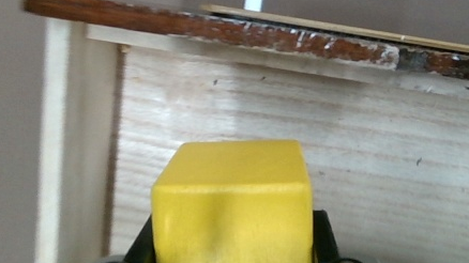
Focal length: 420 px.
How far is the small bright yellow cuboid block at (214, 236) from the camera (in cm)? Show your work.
Physical size ≈ 4.8 cm
Opposite edges: (155, 238), (312, 234)
Size in pixels = √((312 − 155)² + (238 − 234)²) = 157 px
Depth = focal length × physical size / size in pixels = 420 × 4.8 / 157 = 12.8 cm
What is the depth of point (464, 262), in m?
0.228
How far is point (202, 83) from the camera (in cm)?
22.1
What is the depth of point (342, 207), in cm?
22.8
